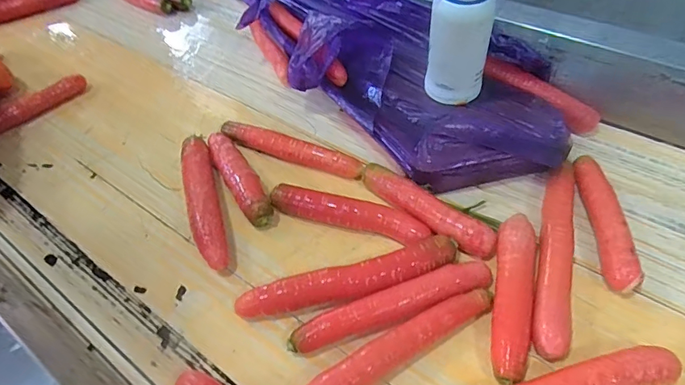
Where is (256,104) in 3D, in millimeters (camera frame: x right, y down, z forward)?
(-153, -156, 803)

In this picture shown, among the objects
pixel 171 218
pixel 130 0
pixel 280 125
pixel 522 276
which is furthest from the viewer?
pixel 130 0

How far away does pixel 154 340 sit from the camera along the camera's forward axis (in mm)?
516

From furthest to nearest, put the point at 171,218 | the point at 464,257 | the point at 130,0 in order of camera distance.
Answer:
1. the point at 130,0
2. the point at 171,218
3. the point at 464,257

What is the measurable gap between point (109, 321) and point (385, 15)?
63.6 cm

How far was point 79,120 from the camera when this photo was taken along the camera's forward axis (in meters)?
0.823

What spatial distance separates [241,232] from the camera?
23.03 inches

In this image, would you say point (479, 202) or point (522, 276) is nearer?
point (522, 276)

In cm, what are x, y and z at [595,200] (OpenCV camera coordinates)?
(31.7, 1.0, 56.3)

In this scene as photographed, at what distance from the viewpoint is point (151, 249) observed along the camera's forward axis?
0.604 m

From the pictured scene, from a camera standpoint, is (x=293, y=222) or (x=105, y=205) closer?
(x=293, y=222)

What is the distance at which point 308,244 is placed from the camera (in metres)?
0.561

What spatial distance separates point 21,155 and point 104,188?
200mm

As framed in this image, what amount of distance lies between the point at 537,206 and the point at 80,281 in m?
0.601

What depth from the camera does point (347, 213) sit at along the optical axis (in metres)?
0.569

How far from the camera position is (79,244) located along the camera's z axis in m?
0.621

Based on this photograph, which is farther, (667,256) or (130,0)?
(130,0)

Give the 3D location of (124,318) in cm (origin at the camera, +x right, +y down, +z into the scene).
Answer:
(-26.4, 15.2, 54.5)

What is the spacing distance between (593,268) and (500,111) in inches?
9.50

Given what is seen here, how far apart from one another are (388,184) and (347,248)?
11.1 centimetres

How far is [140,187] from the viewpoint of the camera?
685 millimetres

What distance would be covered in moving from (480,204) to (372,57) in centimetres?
30.2

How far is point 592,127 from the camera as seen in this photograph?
0.656 meters
